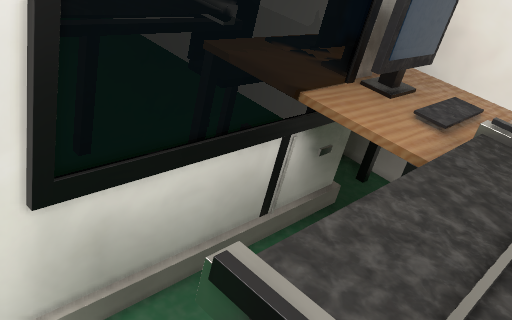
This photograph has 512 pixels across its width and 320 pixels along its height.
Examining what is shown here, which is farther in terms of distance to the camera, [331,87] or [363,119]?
[331,87]

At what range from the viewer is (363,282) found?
2.828ft

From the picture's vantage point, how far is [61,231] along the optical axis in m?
1.454

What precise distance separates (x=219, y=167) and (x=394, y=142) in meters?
0.661

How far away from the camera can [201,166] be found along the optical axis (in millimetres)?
1798

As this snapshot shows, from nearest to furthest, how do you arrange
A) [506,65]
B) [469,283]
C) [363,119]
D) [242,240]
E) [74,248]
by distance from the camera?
[469,283]
[74,248]
[363,119]
[242,240]
[506,65]

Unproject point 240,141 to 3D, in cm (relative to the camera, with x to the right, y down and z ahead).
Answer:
(-5.9, -7.0, 184.5)

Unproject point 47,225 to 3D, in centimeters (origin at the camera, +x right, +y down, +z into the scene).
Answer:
(-60.1, 18.9, 140.3)

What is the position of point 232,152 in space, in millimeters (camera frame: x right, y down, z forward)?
(-92, -29, 1899)

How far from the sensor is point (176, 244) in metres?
1.931

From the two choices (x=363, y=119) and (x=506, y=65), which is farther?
(x=506, y=65)

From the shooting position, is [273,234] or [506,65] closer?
[273,234]

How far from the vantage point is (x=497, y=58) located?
8.607 feet

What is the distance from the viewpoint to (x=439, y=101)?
2.341 metres

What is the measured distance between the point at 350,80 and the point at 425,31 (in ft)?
1.272

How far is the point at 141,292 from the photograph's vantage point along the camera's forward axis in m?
1.845

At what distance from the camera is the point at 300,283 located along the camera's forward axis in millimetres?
822

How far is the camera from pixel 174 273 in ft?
6.394

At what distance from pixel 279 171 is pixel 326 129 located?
34.5 centimetres

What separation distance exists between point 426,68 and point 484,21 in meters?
0.401

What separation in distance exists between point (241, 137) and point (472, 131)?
100.6 cm

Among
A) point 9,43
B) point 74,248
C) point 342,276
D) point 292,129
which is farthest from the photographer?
point 292,129

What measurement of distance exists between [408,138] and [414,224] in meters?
0.824
